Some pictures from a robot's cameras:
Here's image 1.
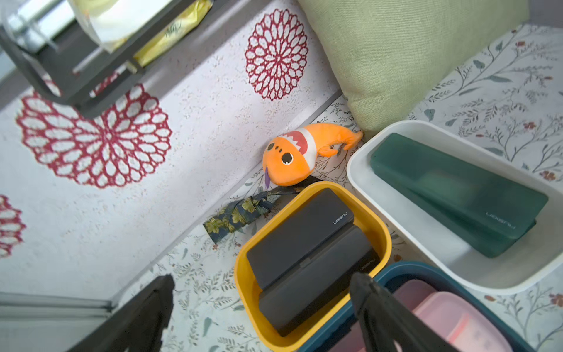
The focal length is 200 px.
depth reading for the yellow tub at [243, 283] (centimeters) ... 34.2
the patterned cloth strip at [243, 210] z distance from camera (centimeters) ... 43.3
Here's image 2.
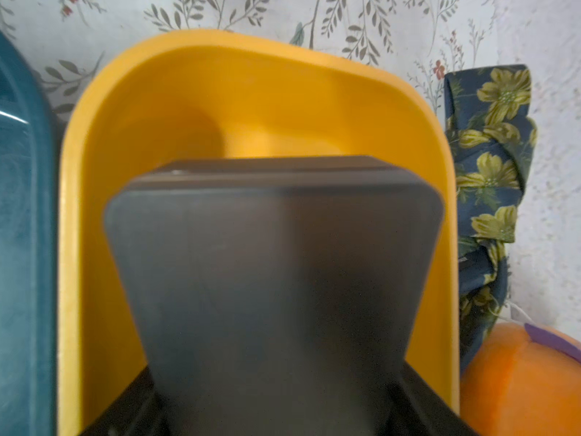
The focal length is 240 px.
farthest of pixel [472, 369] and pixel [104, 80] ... pixel [472, 369]
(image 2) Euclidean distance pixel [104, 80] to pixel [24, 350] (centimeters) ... 12.7
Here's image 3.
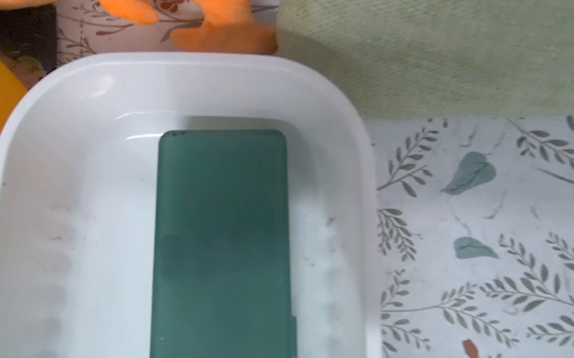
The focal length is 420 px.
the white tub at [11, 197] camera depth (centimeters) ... 17.5
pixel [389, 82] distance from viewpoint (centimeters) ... 21.2
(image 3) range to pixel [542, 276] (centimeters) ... 23.9
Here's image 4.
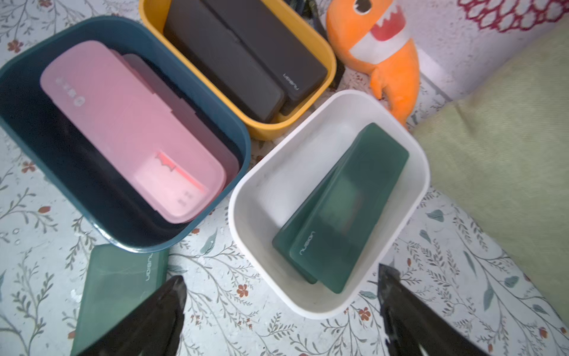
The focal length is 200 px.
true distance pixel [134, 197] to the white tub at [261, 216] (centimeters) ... 15.9
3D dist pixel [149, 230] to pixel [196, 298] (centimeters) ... 9.5
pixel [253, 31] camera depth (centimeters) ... 27.5
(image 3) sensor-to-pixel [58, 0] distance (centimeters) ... 23.2
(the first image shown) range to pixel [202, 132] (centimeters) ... 43.3
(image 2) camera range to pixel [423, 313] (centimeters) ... 14.9
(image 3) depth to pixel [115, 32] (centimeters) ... 25.4
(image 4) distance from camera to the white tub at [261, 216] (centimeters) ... 26.6
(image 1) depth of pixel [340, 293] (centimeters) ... 31.1
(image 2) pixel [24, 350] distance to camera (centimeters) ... 11.1
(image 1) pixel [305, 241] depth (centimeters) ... 32.8
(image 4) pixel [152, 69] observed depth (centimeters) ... 27.5
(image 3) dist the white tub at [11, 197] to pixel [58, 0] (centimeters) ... 12.3
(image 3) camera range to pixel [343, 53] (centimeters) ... 21.1
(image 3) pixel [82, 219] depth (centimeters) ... 22.2
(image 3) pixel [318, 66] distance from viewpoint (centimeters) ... 21.9
